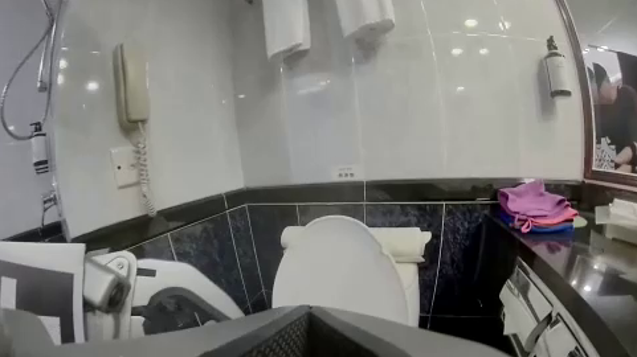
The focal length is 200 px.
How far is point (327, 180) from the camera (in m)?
0.62
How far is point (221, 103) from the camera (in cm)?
62.9
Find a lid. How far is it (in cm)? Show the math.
Position in the image: (334, 266)
Edges: (283, 257), (396, 273)
Size in pixels = √((396 - 283)² + (273 - 257)²) = 114 px
Physical size ≈ 26.6 cm
Distance = focal length · physical size / size in pixels = 200 · 26.6 / 114 = 46.7 cm
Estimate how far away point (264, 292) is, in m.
0.86
